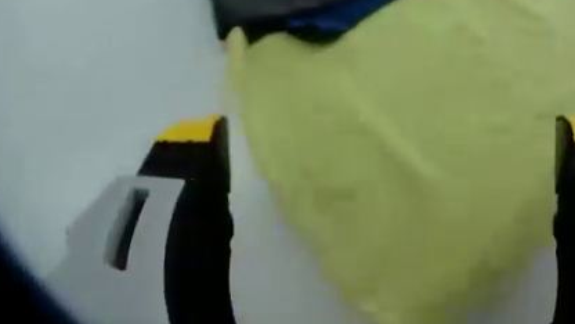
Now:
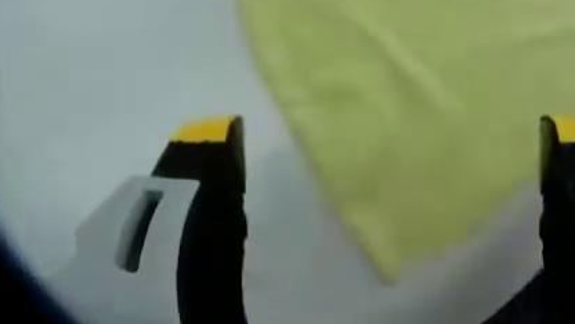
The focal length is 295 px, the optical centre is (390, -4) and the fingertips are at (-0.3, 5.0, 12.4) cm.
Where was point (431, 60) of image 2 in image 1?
[432, 147]
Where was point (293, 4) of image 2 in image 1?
[285, 98]
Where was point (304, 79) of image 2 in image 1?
[303, 181]
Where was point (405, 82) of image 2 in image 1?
[407, 176]
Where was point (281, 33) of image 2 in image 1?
[274, 132]
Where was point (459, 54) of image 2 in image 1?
[462, 140]
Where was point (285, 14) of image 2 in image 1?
[277, 110]
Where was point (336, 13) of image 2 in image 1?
[332, 106]
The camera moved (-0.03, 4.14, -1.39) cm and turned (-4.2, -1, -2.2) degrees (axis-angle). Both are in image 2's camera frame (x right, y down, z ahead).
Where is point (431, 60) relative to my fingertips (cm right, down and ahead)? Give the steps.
In image 1: (432, 147)
Lens distortion: too large to triangulate
Depth ≈ 17.6 cm
Right of the camera = (x − centre x) × depth / focal length = (431 − 390) × 17.6 / 295 = 2.4 cm
Down from the camera = (y − centre y) × depth / focal length = (60 − (-4)) × 17.6 / 295 = 3.8 cm
Offset = (right, down, depth) − fingertips = (2.4, 3.8, 17.6) − (-0.3, 5.0, 12.4) = (2.7, -1.2, 5.2) cm
If I closed now, would that point be between the fingertips? no
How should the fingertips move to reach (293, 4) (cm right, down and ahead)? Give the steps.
In image 1: (285, 98)
Lens distortion: too large to triangulate
Depth ≈ 18.7 cm
Right of the camera ≈ -6.4 cm
Down from the camera ≈ 0.6 cm
Offset = (right, down, depth) − fingertips = (-6.4, 0.6, 18.7) − (-0.3, 5.0, 12.4) = (-6.1, -4.4, 6.3) cm
If I closed now, would that point be between the fingertips? no
